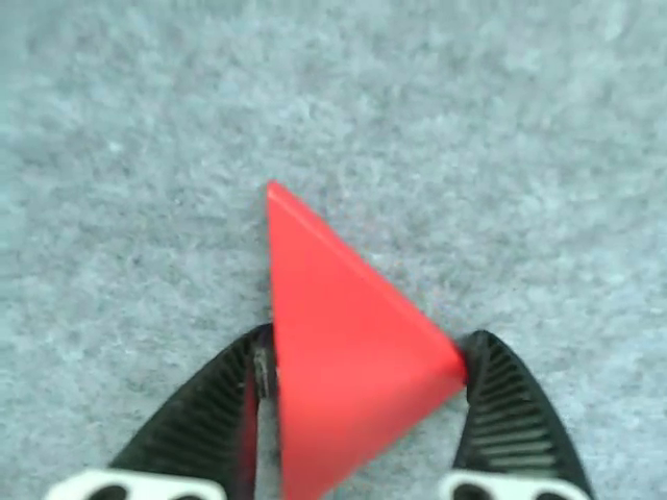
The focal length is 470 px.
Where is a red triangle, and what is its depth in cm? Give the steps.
Pixel: (367, 367)
Edges: (276, 342), (441, 333)
Size in the image = sqrt((441 - 276)^2 + (342 - 333)^2) = 165 px
True size ≈ 3.8 cm
Distance = focal length * true size / size in the image = 470 * 3.8 / 165 = 10.8 cm
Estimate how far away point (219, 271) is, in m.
0.110
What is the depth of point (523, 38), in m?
0.090
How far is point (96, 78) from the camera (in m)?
0.094
